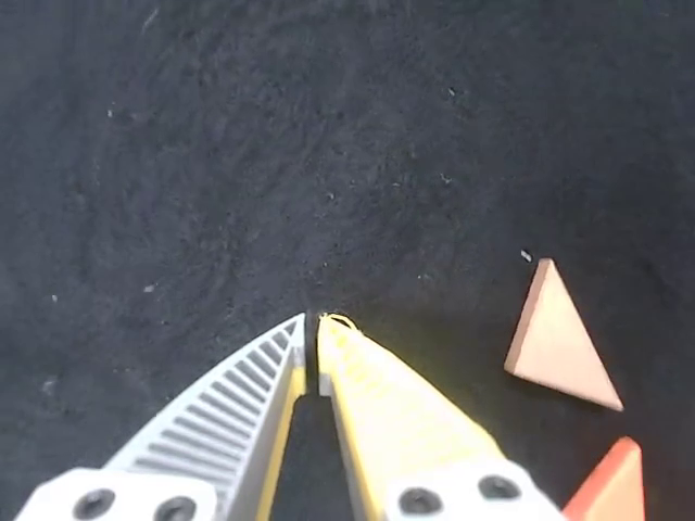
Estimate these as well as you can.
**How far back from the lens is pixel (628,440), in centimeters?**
14.7 cm.

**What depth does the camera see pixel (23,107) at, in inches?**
It's 5.7 in away.

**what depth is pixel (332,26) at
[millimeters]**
Approximately 149 mm.

